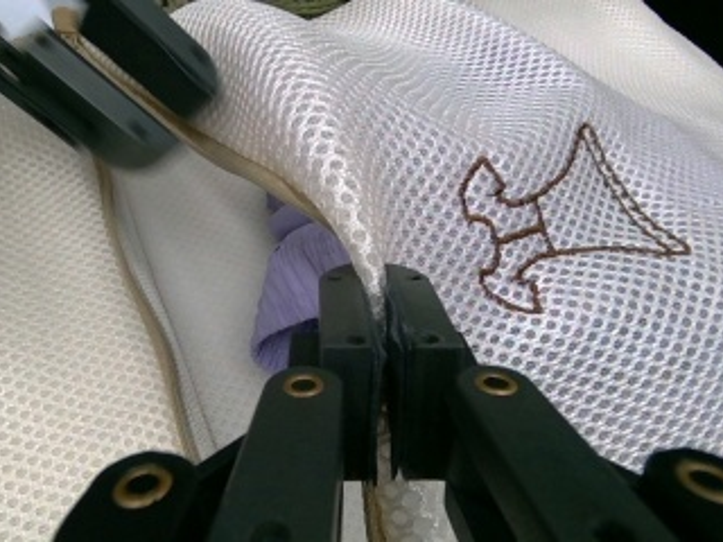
Query: how far between the surface at (715, 102) and the surface at (484, 147)
Result: About 8 inches.
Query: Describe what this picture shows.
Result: Black gripper fingers are pinching the edge of white mesh fabric with brown stitching on it, with a purple cloth item visible behind the opening.
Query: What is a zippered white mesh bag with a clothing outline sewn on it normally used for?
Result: It is normally used to protect delicate clothes in the washing machine.
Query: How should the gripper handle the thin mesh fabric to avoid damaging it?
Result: Pinch gently and avoid snagging
